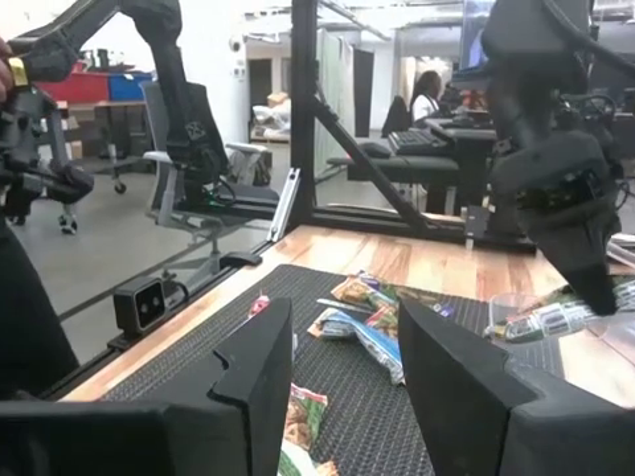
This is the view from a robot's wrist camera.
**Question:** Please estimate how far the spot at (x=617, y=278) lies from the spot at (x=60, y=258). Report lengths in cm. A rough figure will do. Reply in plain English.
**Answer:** Roughly 314 centimetres.

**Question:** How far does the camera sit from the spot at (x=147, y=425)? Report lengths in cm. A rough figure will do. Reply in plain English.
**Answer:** Depth: 3 centimetres.

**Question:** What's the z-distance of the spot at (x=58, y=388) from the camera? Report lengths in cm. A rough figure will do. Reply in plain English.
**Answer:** 36 centimetres or so.

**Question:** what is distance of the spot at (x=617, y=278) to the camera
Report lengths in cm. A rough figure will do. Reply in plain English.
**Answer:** The depth is 31 centimetres.

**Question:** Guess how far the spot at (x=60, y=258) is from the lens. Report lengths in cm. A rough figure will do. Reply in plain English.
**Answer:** It's roughly 279 centimetres from the lens.

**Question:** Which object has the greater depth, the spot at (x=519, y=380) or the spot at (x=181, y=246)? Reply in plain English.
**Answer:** My answer is the spot at (x=181, y=246).

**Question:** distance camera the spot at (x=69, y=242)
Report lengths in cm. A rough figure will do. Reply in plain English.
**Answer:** It's 309 centimetres away.

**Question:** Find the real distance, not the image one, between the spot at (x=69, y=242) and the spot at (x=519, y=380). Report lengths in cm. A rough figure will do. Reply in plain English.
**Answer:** Approximately 355 centimetres.

